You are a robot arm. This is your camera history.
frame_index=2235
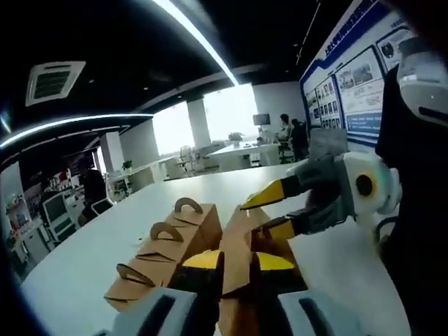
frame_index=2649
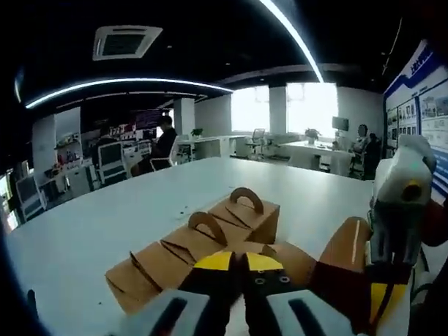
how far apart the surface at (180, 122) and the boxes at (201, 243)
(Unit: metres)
approximately 5.87 m
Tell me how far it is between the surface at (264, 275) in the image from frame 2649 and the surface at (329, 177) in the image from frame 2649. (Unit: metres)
approximately 0.76 m
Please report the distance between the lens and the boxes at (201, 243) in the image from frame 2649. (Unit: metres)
approximately 0.17 m
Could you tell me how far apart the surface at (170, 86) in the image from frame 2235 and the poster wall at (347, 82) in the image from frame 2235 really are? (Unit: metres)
approximately 3.84 m
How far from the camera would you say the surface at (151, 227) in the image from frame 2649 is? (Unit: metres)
approximately 0.34 m
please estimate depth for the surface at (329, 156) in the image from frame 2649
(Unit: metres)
approximately 1.76 m
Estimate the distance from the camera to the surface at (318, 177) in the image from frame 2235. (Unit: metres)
approximately 0.16 m
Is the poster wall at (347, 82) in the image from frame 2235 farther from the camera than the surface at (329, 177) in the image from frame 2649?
yes
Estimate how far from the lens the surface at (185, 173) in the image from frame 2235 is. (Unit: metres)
approximately 4.63 m
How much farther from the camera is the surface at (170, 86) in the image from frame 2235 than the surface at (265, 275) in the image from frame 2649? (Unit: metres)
3.43 m
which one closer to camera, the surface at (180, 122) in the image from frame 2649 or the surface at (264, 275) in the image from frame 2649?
the surface at (264, 275) in the image from frame 2649
